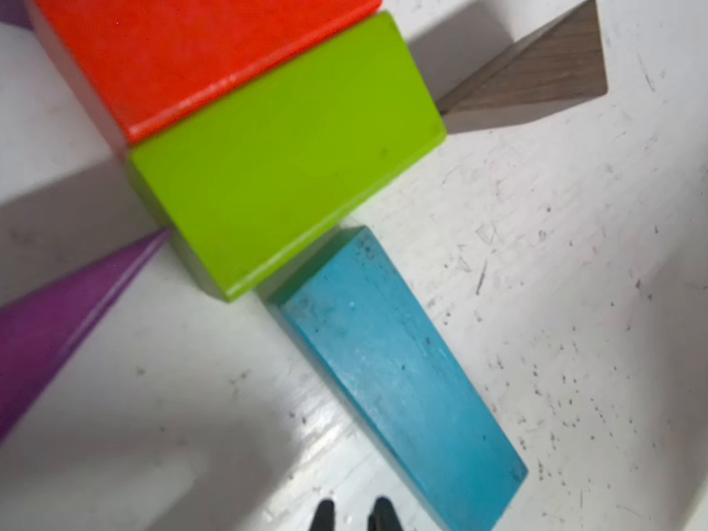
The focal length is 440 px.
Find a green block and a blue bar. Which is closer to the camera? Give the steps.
Green block: at (285, 162), depth ~ 8.2 cm
Blue bar: at (399, 384), depth ~ 11.4 cm
Depths: 8.2 < 11.4
Answer: green block
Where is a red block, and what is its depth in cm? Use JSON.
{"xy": [199, 8], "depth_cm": 7.5}
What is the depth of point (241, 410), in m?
0.11
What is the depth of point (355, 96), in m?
0.09
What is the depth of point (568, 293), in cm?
16.2
